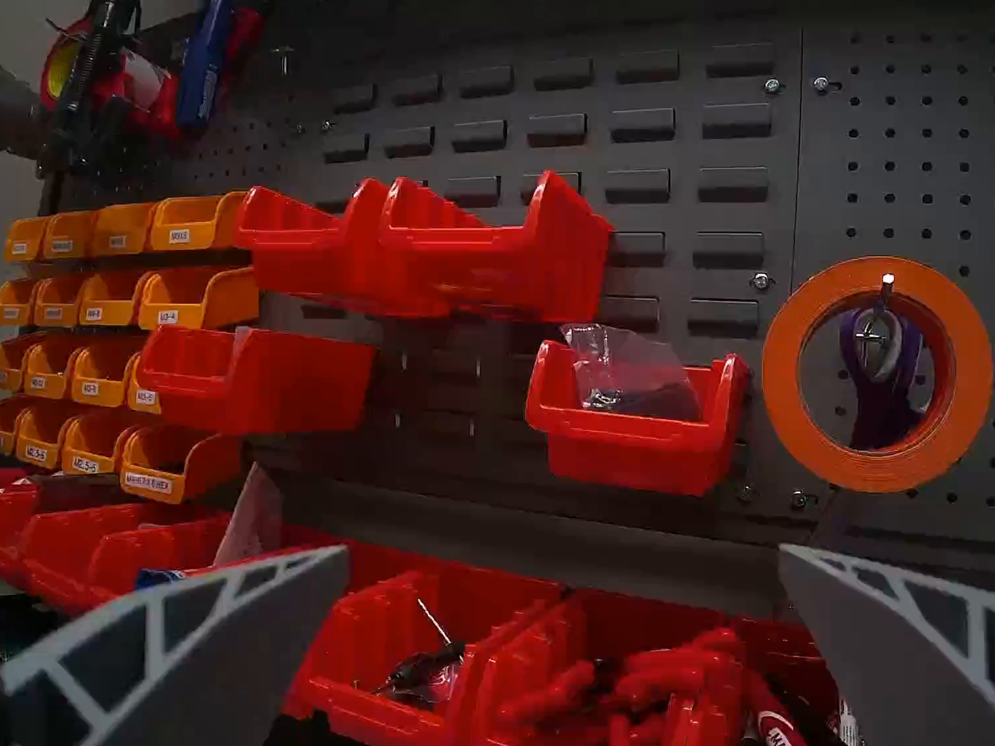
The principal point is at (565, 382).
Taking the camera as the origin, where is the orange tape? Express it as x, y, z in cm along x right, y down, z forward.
(17.5, -4.0, 29.9)
